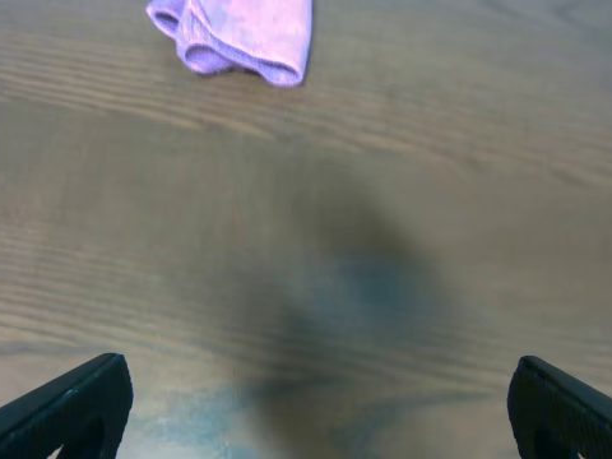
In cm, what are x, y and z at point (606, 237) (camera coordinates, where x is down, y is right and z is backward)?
(0.7, 24.1, -32.3)

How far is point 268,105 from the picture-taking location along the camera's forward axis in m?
0.354

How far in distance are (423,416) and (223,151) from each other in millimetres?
236

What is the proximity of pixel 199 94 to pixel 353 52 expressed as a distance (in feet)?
0.501

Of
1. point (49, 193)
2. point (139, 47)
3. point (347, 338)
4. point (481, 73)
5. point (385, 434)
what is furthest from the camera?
point (481, 73)

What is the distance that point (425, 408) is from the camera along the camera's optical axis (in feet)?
0.828

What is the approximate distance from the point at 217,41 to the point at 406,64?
0.178 metres

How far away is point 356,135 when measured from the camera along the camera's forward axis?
347 millimetres

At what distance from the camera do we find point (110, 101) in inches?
13.39

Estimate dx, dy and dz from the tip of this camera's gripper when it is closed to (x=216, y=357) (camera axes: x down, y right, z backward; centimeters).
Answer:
(4.5, -5.7, -16.1)

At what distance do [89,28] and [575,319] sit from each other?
0.469 meters

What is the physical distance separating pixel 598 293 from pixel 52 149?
0.422m

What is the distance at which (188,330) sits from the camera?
0.262 meters

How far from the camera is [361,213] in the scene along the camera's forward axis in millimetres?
313

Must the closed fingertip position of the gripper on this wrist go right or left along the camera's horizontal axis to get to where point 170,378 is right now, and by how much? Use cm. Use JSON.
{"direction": "left", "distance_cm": 8.3}

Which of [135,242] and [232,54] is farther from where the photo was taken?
[232,54]

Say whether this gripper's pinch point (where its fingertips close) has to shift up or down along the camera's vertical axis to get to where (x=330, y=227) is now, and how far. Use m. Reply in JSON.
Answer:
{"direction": "up", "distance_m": 0.035}

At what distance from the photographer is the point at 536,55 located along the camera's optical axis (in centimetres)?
41.8

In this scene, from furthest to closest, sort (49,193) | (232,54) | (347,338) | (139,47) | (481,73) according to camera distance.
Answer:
(481,73), (139,47), (232,54), (49,193), (347,338)

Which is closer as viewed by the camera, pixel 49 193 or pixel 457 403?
pixel 457 403

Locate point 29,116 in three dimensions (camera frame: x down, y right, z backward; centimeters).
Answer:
(-8.8, -21.6, -32.6)

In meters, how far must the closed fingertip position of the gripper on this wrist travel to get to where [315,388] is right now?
0.170

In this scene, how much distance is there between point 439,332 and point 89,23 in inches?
15.74

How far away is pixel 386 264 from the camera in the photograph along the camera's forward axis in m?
0.295

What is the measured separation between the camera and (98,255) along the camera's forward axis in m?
0.279

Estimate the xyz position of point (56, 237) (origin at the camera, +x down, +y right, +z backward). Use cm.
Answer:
(0.6, -16.9, -28.3)

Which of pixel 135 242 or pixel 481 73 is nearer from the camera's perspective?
pixel 135 242
